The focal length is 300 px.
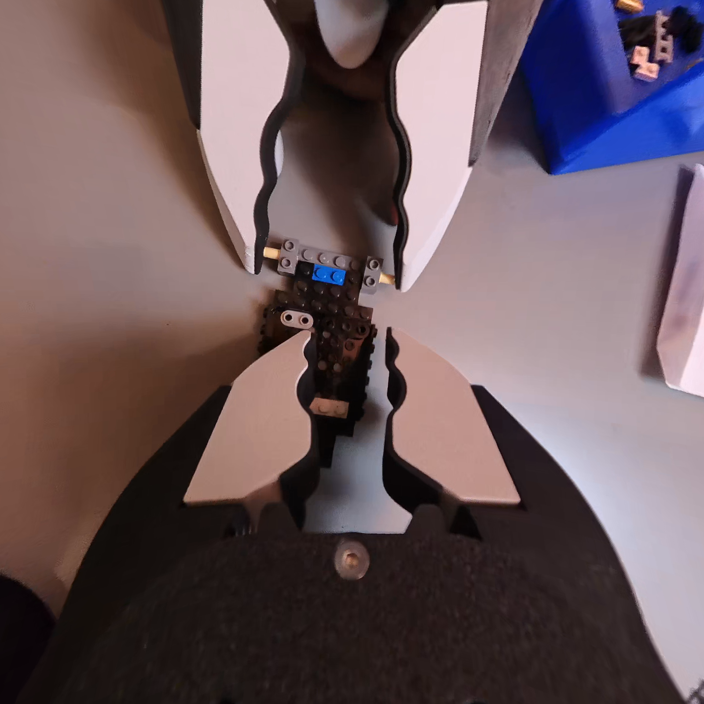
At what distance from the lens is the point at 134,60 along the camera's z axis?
5.74 inches

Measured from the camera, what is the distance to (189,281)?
0.473 feet

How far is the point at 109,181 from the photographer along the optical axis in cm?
14.1

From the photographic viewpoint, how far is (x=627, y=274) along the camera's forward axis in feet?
0.583

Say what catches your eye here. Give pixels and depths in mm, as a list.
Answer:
- white paper (685, 285): 173 mm
- blue bin (609, 95): 122 mm

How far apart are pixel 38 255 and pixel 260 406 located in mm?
141

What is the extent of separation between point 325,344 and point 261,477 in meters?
0.085

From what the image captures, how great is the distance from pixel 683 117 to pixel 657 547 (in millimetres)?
223

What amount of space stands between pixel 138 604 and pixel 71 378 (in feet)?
0.440

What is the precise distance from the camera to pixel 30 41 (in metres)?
0.140

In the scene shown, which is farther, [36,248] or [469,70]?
[36,248]

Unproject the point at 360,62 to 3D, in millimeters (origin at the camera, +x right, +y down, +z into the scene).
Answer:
(4, -113, 115)

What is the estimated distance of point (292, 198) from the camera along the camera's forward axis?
15.3cm

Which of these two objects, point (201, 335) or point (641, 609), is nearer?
point (201, 335)

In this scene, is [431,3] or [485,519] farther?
[431,3]

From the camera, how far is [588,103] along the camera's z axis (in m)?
0.129

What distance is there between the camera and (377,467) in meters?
0.152

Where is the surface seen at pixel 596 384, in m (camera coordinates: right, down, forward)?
(0.141, 0.019, 0.171)
